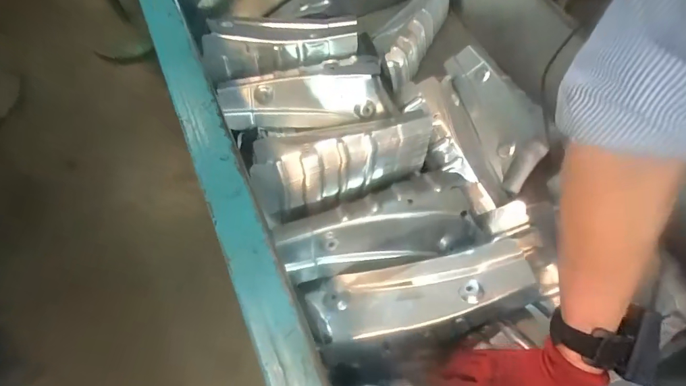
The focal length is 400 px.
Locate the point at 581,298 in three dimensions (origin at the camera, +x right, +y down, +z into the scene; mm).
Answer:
(215, 95, 364)

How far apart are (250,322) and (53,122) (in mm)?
1625

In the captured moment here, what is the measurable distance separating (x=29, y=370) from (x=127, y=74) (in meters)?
1.140

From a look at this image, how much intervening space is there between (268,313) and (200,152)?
0.161 m

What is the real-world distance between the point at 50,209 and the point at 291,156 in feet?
4.689

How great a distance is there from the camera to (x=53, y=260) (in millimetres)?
1579

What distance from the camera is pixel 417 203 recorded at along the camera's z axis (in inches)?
23.05

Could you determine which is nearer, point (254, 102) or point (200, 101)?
point (200, 101)

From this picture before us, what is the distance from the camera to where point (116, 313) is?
5.576ft

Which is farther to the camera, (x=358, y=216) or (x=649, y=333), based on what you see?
(x=358, y=216)

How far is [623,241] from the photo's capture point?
34.6 centimetres

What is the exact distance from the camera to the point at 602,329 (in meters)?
0.359

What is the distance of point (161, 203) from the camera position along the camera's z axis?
1.807 meters

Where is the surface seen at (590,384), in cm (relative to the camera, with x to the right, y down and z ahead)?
(22.6, 17.6, 36.9)

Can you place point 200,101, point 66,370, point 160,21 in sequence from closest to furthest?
1. point 200,101
2. point 160,21
3. point 66,370

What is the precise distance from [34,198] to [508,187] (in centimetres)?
167.1

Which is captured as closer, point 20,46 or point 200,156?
point 200,156

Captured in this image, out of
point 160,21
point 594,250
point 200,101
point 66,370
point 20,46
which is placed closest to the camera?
point 594,250

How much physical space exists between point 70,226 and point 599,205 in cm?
183.5

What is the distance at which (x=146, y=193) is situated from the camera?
176.9 centimetres

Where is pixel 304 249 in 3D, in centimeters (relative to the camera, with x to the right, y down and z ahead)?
(-5.4, 8.0, 57.4)

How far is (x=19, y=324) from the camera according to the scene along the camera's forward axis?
1.463 metres

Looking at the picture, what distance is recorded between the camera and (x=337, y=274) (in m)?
0.592
